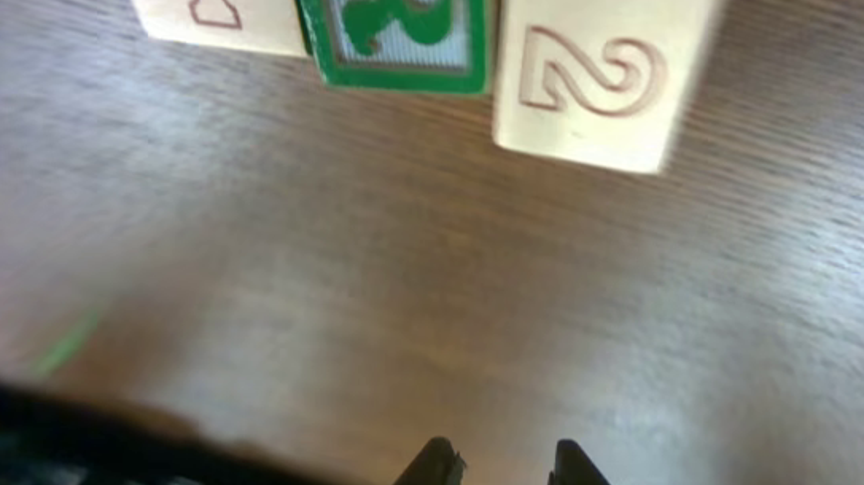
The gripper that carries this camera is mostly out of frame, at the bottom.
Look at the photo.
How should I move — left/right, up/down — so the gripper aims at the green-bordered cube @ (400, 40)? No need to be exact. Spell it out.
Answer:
Left one inch, up three inches.
